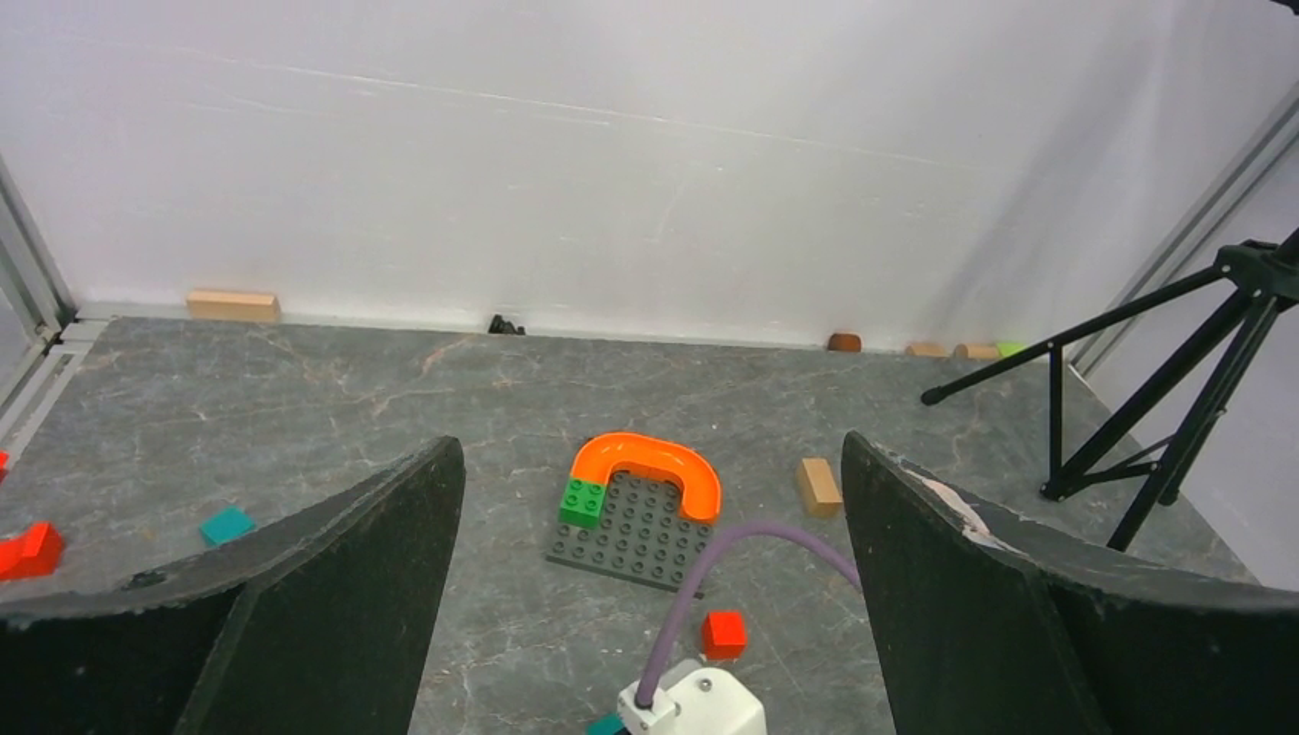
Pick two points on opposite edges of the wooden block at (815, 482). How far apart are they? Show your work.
Actual size ≈ 5.5 cm
Endpoints: (808, 459), (827, 517)
Apparent size = √((827 − 808)² + (517 − 459)²) = 61 px
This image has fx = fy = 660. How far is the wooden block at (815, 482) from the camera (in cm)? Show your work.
Distance from the camera = focal length × actual size ÷ apparent size = 660 × 5.5 ÷ 61 = 59.5 cm
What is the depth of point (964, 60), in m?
0.602
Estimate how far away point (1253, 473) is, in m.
0.704
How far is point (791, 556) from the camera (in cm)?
56.6
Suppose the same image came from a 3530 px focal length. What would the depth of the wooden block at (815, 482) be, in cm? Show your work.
Distance from the camera = focal length × actual size ÷ apparent size = 3530 × 5.5 ÷ 61 = 318.3 cm
